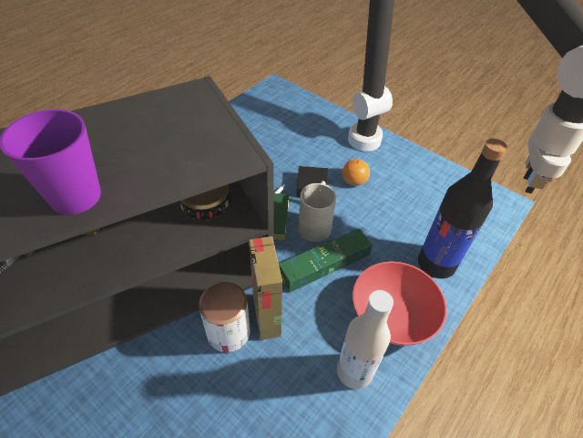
Question: Compute the real length of the mug at <316, 218>. (in cm)
Answer: At full length, the mug at <316, 218> measures close to 11.6 centimeters.

Question: Tell me the distance from the viewpoint to the mug at <316, 218>. (in cm)
Answer: The camera sees the mug at <316, 218> at a depth of 82.7 centimeters.

Question: I'd like to know the width of the mug at <316, 218>. (in cm)
Answer: The mug at <316, 218> measures 6.4 centimeters across.

Question: Need the farther of the box at <324, 259> and the bottle at <365, 342> from the camera.
Answer: Comparing the bottle at <365, 342> and the box at <324, 259>, the more distant object is the box.

